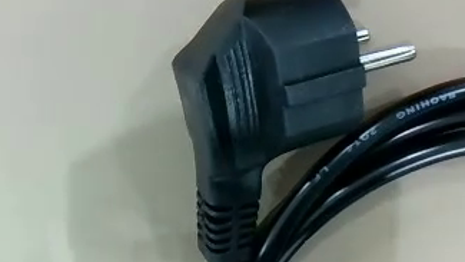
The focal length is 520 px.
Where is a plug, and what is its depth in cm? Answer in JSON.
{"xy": [272, 72], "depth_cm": 10.1}
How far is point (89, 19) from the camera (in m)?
0.132
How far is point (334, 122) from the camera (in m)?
0.106
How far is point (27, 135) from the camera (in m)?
0.145
